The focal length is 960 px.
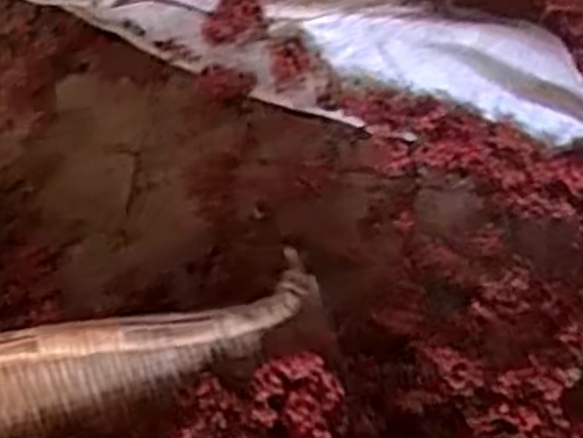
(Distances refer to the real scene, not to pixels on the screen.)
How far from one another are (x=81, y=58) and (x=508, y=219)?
58.6 centimetres

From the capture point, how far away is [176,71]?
1246mm

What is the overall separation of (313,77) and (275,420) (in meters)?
0.463

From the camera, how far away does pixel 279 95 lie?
1.219m

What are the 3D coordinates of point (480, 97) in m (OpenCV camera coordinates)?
(0.230, -0.148, 1.158)

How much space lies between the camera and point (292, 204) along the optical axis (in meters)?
1.169

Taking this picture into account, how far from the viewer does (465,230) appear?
112.6 centimetres

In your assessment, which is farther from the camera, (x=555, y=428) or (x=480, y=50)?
(x=480, y=50)

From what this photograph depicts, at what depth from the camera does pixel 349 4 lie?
120.0 cm

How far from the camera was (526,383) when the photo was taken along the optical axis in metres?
1.032

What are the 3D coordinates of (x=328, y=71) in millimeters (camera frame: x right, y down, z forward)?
(47, -189, 1218)

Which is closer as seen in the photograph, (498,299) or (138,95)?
(498,299)

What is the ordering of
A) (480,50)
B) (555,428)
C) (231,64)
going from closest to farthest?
(555,428), (480,50), (231,64)

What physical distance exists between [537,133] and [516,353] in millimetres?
269

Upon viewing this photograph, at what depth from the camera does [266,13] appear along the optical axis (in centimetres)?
124.5

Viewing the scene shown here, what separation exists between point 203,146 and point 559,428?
0.532 meters

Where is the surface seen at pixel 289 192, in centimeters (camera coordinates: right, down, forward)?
(-0.3, -3.3, 117.5)

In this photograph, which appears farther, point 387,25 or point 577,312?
point 387,25

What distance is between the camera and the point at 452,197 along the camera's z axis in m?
1.145

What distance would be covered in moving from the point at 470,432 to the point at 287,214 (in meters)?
0.334

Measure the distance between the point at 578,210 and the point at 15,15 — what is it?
0.777m

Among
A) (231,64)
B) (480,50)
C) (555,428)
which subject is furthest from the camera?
(231,64)

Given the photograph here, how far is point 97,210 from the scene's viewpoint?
3.789 ft
